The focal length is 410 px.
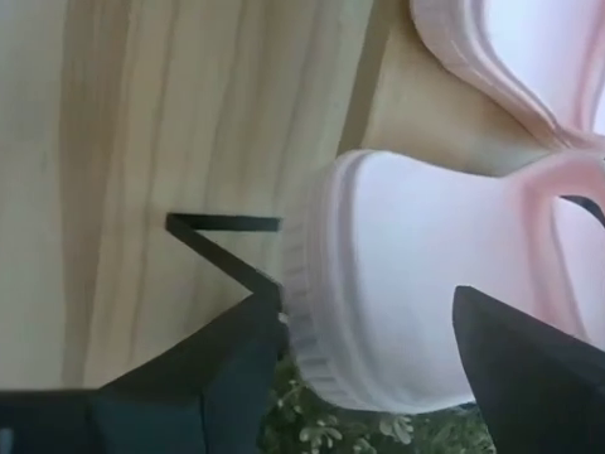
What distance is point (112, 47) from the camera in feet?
0.720

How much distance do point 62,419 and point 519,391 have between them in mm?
73

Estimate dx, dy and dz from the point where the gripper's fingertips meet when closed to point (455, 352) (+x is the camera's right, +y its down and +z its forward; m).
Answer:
(0.028, 0.019, 0.013)

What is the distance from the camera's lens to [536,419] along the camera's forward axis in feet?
0.225

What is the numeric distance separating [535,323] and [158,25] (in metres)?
0.233

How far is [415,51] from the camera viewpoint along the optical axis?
144 mm

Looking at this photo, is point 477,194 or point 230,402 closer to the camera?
point 230,402

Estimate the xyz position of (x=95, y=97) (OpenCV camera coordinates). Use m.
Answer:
(-0.108, -0.067, 0.222)

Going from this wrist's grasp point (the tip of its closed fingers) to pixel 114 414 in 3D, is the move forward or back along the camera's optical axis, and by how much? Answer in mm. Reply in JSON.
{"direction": "back", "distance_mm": 69}

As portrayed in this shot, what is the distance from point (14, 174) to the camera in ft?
0.694

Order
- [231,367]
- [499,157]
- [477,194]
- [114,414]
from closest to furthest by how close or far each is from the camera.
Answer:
[114,414]
[231,367]
[477,194]
[499,157]

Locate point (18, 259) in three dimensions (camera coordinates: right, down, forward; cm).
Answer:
(-14.7, 1.7, 22.4)

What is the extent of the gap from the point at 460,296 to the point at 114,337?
24.0 cm

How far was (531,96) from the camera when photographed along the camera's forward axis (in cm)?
15.8

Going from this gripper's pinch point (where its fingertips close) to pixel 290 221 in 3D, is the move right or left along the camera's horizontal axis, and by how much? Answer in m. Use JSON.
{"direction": "left", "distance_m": 0.022}

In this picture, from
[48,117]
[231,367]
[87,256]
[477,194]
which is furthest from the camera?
[87,256]

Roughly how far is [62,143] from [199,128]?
7.5 centimetres

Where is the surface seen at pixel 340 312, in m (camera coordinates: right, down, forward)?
(0.010, 0.021, 0.101)

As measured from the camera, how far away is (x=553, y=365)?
0.208 ft

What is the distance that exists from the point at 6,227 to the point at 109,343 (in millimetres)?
95

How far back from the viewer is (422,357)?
0.113 m

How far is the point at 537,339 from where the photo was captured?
71mm

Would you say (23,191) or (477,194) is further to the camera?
(23,191)

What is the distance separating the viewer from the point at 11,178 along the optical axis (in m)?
0.211

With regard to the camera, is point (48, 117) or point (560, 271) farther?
point (48, 117)

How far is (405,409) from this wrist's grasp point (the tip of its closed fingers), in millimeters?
32
